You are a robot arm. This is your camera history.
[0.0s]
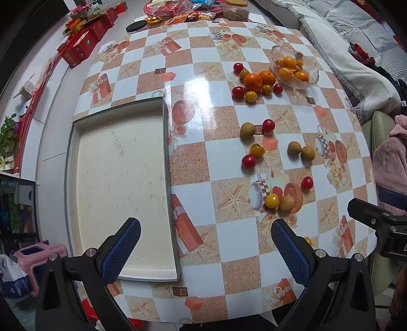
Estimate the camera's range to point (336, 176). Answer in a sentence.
It's about 24.2 cm away.
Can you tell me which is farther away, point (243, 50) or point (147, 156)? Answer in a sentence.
Point (243, 50) is deeper.
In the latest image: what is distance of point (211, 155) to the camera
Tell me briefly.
25.3 cm or so.
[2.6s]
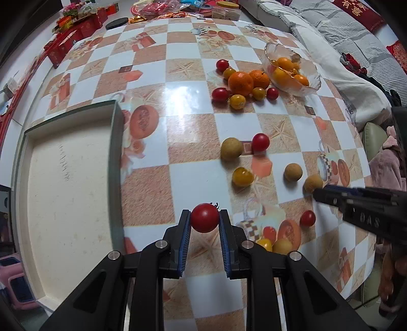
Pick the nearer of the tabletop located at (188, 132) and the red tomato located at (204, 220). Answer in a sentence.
The red tomato is nearer.
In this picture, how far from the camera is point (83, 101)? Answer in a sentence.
It's roughly 18.7 cm from the lens.
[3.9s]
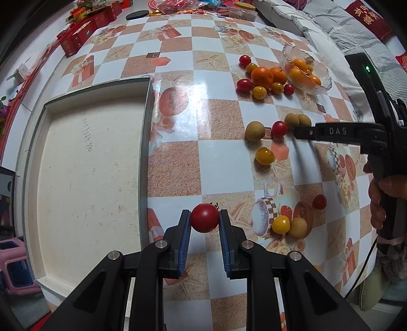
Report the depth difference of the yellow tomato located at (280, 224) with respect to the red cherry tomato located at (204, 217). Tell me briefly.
4.9 cm more distance.
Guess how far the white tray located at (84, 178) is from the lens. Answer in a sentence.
I'd estimate 15.8 cm.
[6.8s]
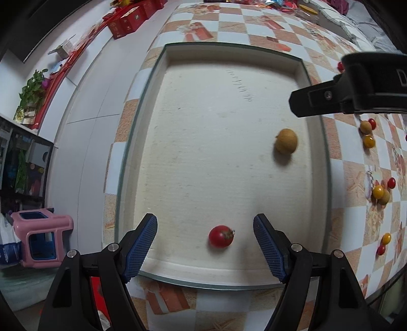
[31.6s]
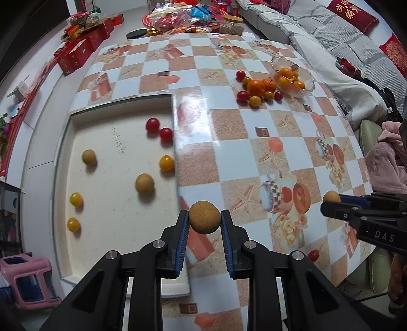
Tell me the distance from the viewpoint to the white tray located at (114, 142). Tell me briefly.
Close to 22.6 cm.
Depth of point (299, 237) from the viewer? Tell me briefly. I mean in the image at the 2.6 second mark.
17.4 cm or so.
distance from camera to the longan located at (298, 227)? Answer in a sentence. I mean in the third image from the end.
Its depth is about 15.8 cm.
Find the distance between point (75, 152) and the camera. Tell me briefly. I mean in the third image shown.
Around 16.3 cm.
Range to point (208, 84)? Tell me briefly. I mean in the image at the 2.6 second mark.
About 21.5 cm.
